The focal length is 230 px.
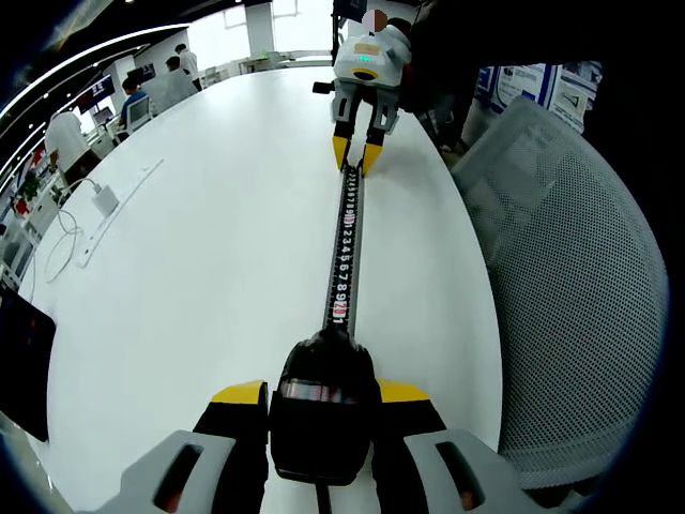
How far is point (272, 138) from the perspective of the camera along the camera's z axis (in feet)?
1.19

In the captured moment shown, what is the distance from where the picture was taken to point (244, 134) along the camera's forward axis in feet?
1.26

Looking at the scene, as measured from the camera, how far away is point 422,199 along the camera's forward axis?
27.0 cm

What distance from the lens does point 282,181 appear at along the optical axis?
28.4 cm

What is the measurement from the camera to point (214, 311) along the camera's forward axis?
0.19 m

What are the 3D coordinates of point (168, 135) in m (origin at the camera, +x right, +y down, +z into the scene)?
(-0.478, -0.395, 0.454)

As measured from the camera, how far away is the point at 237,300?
7.59 inches

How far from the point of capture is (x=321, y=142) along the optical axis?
34.7cm

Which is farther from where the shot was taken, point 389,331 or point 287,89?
point 287,89

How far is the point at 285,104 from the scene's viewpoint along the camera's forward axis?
0.49 meters

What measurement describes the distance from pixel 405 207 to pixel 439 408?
22.1 cm

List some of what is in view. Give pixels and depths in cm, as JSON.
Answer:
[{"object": "black tape measure case", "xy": [323, 413], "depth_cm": 7.8}]

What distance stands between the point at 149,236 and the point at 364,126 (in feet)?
1.41

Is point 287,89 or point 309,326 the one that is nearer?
point 309,326

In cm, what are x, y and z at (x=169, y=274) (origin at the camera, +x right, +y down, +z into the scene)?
(-17.7, 0.5, 20.5)

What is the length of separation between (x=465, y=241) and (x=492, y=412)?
190 mm

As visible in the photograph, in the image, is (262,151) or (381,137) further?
(262,151)

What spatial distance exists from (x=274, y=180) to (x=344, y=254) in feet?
0.51
